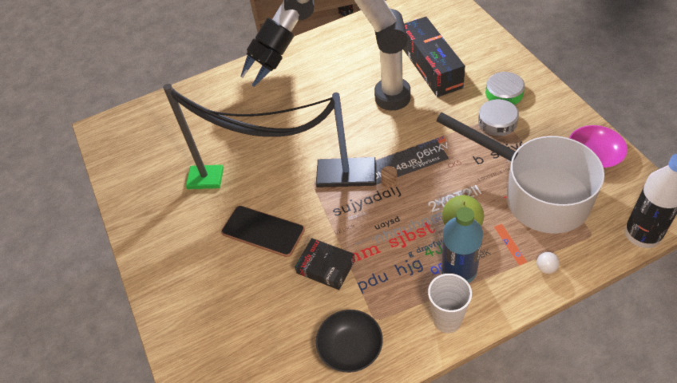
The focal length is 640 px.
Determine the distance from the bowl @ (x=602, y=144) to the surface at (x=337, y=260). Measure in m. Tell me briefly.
Taking depth into account, the bowl @ (x=602, y=144) and the surface at (x=337, y=260) are 0.62 metres apart.
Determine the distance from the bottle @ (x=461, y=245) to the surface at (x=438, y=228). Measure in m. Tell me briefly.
Taking depth into account, the bottle @ (x=461, y=245) and the surface at (x=438, y=228) are 0.18 metres apart.
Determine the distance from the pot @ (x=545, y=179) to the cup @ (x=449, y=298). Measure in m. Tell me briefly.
Taking depth into account, the pot @ (x=545, y=179) and the cup @ (x=449, y=298) are 0.36 metres apart.
